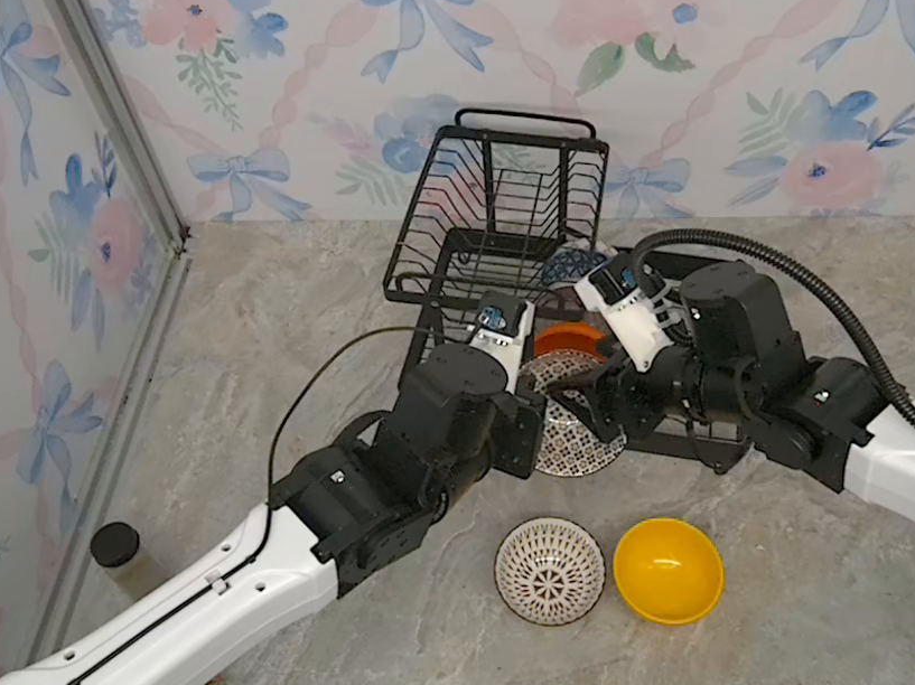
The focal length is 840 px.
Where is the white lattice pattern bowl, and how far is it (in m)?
(552, 564), 0.897 m
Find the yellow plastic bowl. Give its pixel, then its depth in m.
(668, 571), 0.867 m
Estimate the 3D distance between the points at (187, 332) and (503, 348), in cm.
62.9
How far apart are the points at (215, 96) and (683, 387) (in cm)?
76.8
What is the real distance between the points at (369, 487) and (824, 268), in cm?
87.0
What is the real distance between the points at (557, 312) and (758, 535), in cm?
35.8
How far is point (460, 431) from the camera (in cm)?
55.0
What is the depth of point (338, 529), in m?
0.508
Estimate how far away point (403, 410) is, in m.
0.548
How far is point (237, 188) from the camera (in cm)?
121.3
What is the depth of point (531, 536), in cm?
88.9
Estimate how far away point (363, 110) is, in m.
1.108
